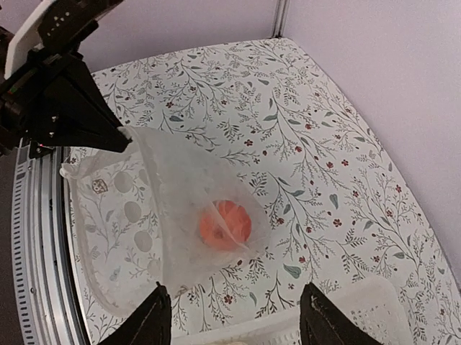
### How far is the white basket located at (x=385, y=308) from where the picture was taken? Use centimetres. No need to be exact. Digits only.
26

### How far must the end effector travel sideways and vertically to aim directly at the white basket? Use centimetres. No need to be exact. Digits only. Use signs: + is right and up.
21, -20

